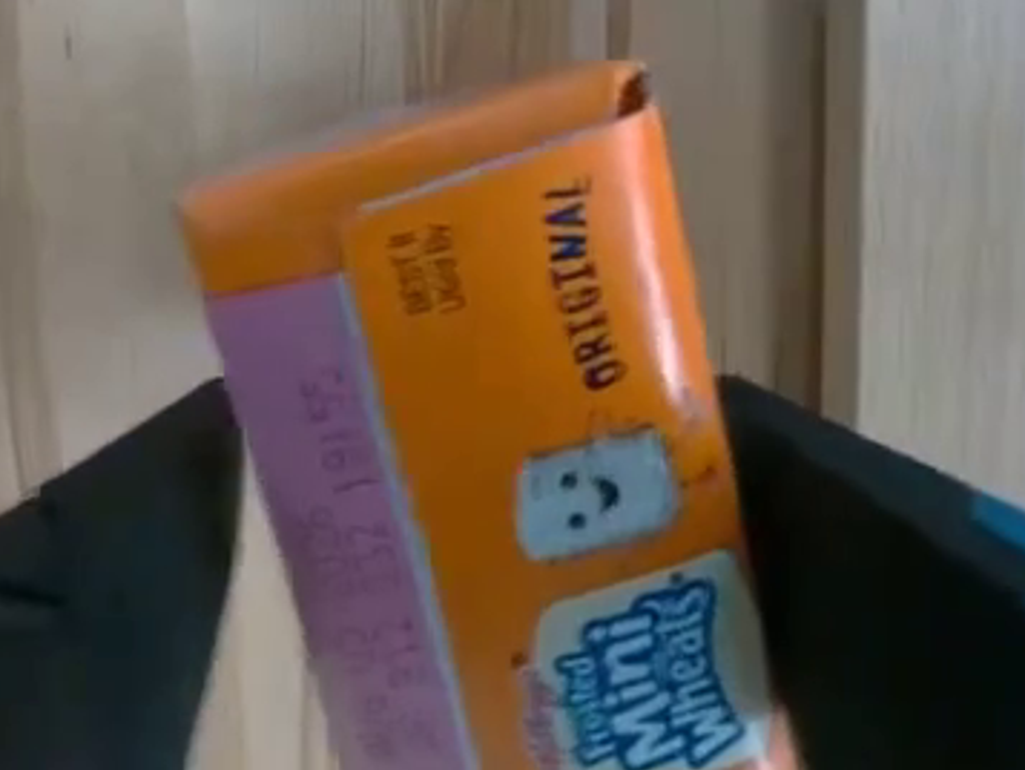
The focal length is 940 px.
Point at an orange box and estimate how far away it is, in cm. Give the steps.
Position in the image: (446, 260)
Edge pixels: (267, 502), (716, 406)
Apparent size = sqrt((716 - 267)^2 + (502 - 406)^2) = 459 px
Physical size ≈ 4.0 cm
Depth = focal length * physical size / apparent size = 940 * 4.0 / 459 = 8.2 cm
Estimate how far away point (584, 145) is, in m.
0.075
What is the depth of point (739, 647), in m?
0.085
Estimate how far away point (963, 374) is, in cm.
17.6
